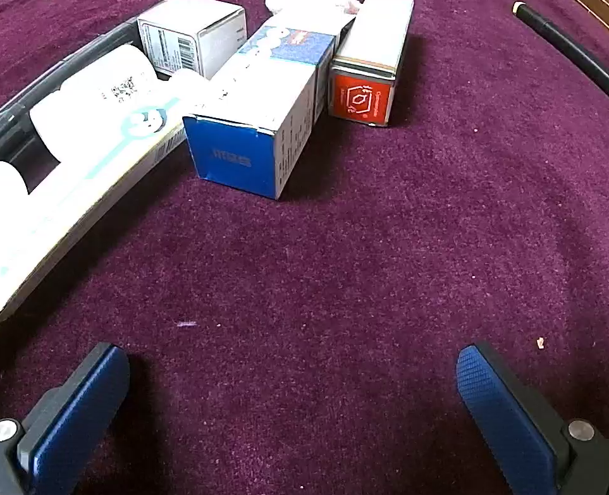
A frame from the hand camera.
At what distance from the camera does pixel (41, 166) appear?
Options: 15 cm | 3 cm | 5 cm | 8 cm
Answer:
15 cm
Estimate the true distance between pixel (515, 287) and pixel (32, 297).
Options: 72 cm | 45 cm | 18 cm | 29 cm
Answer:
18 cm
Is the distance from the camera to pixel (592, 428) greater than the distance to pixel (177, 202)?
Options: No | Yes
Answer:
No
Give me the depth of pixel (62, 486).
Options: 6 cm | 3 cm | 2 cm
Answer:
6 cm
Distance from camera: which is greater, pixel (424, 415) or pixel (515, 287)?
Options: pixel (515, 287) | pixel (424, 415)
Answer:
pixel (515, 287)
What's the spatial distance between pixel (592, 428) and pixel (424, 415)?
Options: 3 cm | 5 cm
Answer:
5 cm
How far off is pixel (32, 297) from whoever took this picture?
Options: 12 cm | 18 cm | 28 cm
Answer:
12 cm
